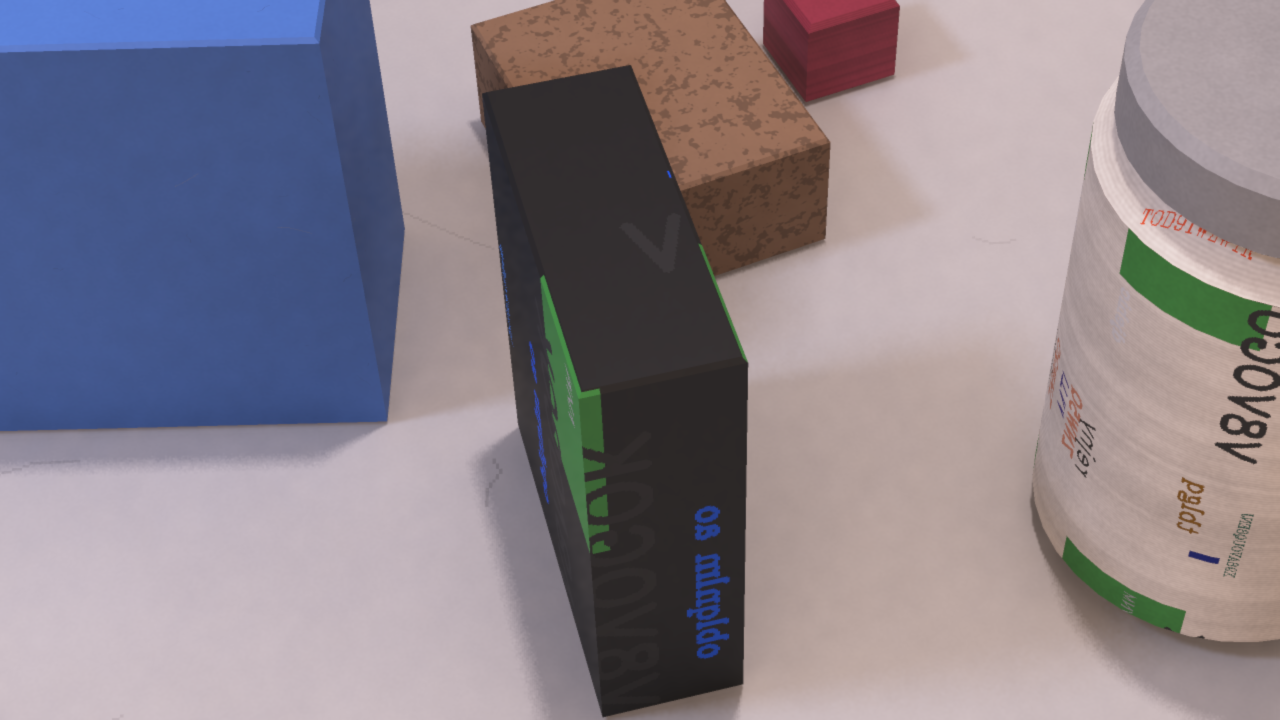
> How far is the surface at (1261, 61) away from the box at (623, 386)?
10.7 centimeters
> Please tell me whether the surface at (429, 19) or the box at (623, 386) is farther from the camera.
the surface at (429, 19)
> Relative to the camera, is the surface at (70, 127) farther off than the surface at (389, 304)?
no
